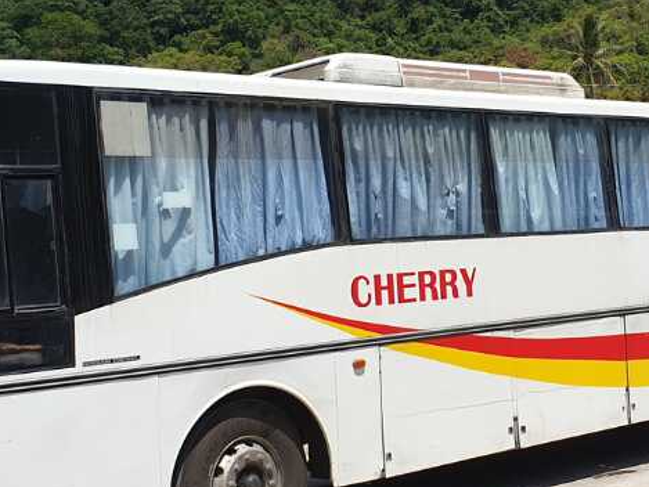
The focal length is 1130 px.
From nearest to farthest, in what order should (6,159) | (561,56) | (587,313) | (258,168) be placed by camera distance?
(6,159) < (258,168) < (587,313) < (561,56)

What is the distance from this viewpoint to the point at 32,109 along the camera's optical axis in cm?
678

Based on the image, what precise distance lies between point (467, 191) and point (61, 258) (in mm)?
3577

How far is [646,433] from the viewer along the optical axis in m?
12.3

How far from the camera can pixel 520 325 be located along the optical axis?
9.19m

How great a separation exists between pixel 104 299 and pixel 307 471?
2.04 m

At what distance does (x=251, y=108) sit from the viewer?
25.8 ft

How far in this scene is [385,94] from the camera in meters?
8.65

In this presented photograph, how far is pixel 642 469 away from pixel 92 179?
584 centimetres

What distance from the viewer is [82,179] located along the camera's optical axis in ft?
22.6

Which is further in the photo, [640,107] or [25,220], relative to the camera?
[640,107]

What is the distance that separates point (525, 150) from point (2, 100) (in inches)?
180

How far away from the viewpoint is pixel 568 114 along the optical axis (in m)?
9.89

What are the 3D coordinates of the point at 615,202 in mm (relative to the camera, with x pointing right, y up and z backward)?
(2621, 367, -10184)

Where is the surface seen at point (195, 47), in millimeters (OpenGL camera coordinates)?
(-8620, 13112, -75963)

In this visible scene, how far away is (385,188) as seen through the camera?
8491 mm

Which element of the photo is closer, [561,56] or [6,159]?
[6,159]

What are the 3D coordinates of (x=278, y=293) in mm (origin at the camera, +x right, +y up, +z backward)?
(-311, -345, -7700)

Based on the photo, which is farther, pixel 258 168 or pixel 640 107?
pixel 640 107

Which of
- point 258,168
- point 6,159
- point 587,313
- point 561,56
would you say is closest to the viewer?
point 6,159

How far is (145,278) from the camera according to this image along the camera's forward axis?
7.08 m

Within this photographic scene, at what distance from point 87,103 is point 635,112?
558 centimetres

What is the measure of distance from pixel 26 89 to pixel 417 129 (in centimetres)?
323
